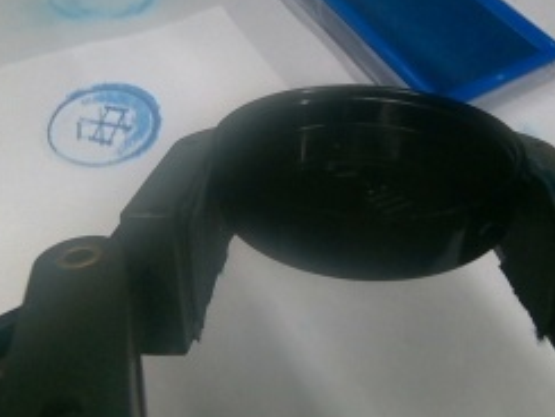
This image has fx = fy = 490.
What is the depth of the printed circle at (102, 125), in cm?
18.1
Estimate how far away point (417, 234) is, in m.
0.075
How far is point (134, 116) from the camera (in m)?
0.193
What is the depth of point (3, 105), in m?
0.188
